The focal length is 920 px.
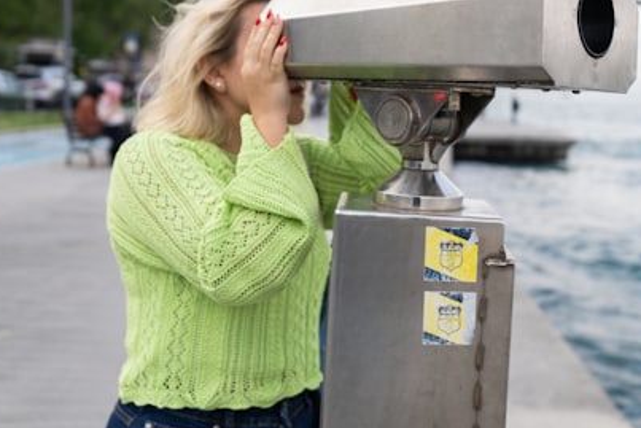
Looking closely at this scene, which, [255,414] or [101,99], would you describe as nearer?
[255,414]

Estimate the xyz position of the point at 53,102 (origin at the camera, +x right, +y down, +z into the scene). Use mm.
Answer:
(-8964, -3803, 31688)

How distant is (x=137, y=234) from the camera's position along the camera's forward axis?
1467mm

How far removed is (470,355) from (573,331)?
289 inches

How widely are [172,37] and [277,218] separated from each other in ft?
1.38

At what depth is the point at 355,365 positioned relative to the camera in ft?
4.35

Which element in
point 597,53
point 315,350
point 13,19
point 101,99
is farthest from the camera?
point 13,19

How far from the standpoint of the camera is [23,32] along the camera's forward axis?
34360mm

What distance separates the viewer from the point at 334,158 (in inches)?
67.0

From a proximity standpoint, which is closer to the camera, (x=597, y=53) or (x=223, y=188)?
(x=597, y=53)

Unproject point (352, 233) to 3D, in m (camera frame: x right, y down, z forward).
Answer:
(0.05, 0.03, 1.28)

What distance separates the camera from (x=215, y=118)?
1.56 m

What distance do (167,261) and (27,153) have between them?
15.7m

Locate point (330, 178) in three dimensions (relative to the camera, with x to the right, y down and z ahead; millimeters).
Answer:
(20, -67, 1735)

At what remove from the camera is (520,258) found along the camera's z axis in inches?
483

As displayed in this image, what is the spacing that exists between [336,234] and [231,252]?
156 mm

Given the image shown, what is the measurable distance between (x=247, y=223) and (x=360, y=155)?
412 mm

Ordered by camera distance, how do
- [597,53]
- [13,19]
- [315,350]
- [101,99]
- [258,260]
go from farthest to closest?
[13,19], [101,99], [315,350], [258,260], [597,53]

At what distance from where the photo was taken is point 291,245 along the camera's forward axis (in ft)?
4.40

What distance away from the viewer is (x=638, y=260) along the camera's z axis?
1246cm

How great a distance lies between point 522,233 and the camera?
14.5 meters

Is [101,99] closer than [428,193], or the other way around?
[428,193]

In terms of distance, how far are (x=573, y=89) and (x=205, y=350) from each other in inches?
28.3
